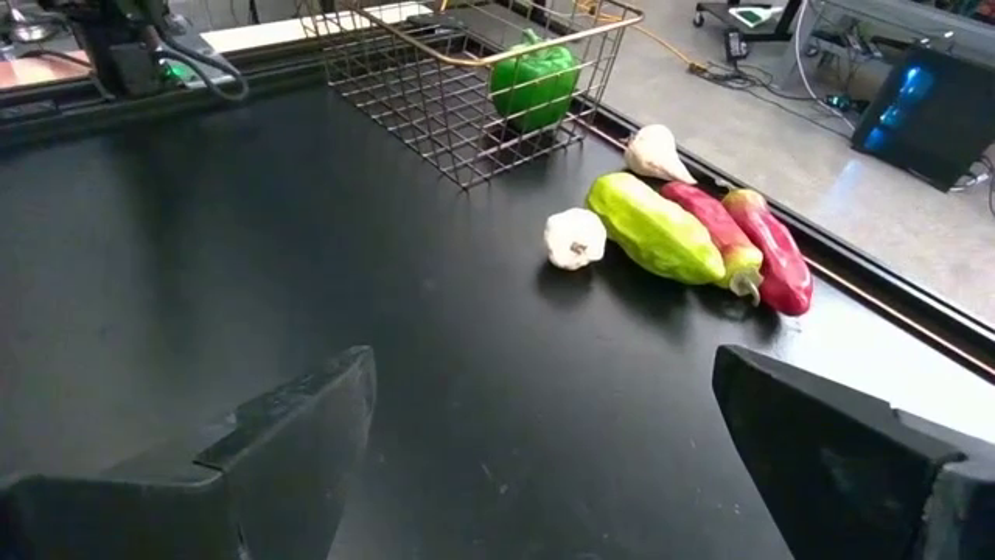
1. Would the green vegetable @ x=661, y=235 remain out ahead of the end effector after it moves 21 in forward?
no
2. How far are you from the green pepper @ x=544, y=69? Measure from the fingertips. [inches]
16 in
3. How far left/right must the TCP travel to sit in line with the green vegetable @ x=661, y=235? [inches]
4 in to the right
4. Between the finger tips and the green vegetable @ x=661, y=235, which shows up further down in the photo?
the finger tips
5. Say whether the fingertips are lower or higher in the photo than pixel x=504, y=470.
higher
